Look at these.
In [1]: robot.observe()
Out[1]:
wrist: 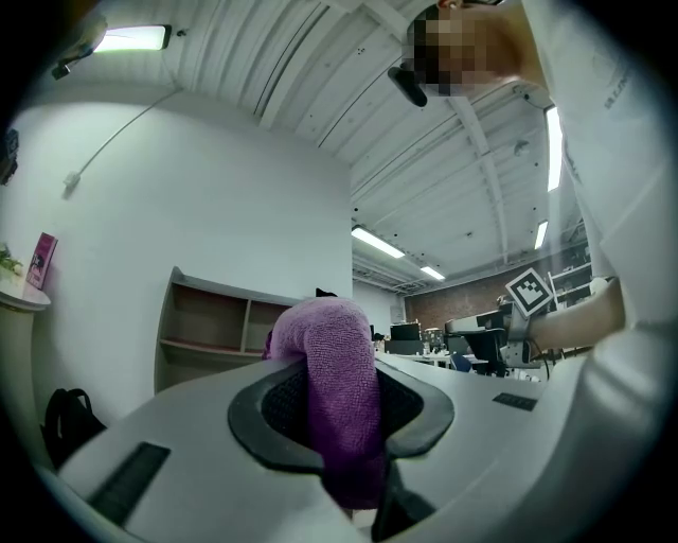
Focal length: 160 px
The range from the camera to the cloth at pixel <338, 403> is 0.08 m.
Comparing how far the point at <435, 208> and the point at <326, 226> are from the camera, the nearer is the point at <326, 226>.
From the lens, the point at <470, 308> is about 4.03 m away.
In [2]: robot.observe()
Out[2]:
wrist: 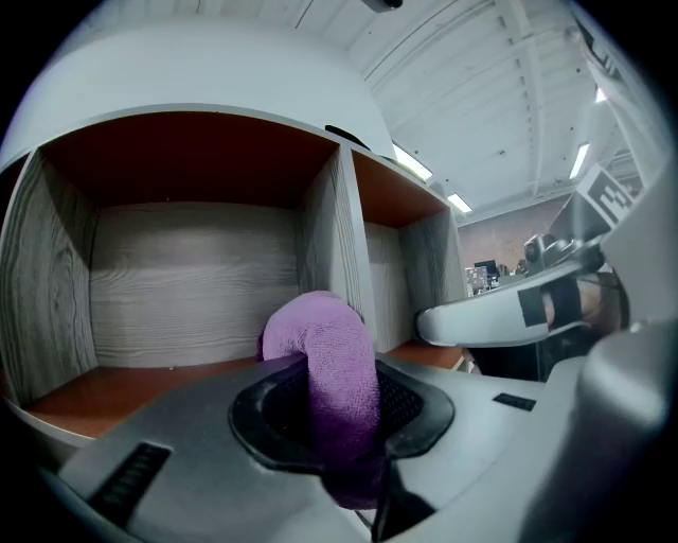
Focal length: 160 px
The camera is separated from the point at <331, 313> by 0.10 m.
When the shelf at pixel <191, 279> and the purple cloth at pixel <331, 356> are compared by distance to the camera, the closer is the purple cloth.
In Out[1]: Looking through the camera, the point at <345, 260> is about 1.18 m away.
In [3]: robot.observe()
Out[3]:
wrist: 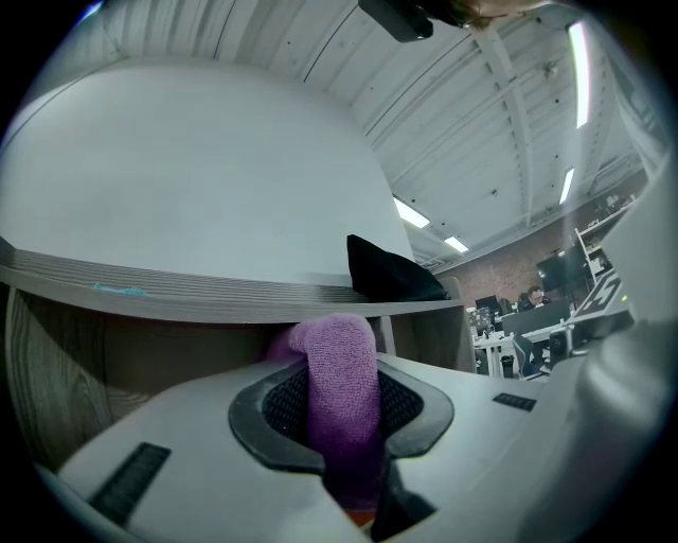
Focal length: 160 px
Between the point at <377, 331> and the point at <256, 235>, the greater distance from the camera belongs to the point at <256, 235>.
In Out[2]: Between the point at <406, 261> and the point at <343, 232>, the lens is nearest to the point at <343, 232>.
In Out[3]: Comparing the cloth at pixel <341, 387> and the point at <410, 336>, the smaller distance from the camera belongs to the cloth at pixel <341, 387>.
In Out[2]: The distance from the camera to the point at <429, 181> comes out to 2.59 m.
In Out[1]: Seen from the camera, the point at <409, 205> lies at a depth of 2.21 m.
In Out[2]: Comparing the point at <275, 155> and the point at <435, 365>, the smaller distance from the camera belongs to the point at <275, 155>.
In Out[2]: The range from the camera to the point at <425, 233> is 0.31 m.
